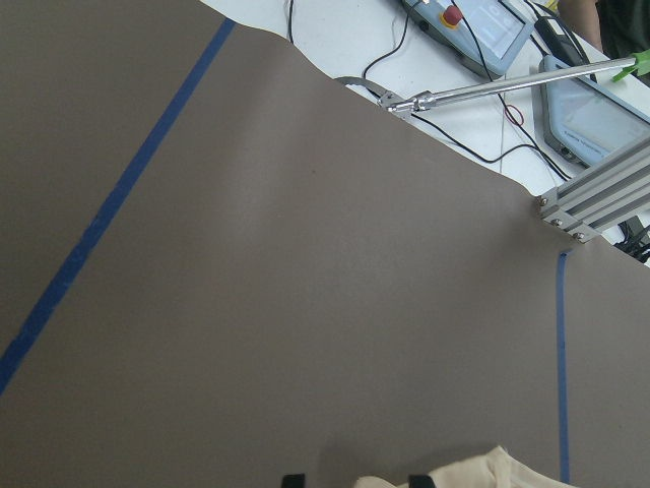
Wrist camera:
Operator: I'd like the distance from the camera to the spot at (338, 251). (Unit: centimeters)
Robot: It's 37.3 centimeters away.
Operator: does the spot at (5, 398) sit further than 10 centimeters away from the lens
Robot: yes
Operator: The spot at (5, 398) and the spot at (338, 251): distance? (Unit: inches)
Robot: ~9.1 inches
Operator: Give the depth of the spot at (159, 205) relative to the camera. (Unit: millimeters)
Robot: Somewhere near 323 millimeters.
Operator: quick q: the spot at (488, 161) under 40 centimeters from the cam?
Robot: no
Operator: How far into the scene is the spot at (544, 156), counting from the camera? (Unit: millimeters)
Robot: That's 765 millimeters.
